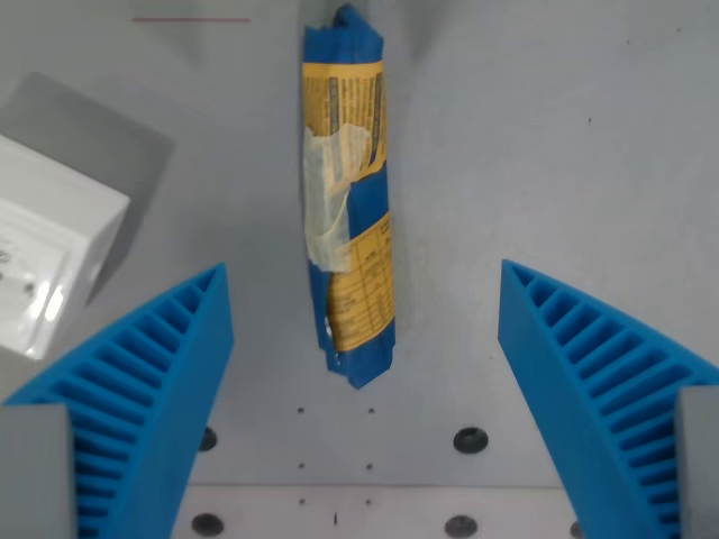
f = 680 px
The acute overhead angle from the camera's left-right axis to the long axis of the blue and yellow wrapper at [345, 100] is 86 deg.
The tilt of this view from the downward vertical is 26 deg.
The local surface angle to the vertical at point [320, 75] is 38 deg.
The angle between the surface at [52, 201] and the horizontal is 88 deg.
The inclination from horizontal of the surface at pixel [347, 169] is 30 deg.
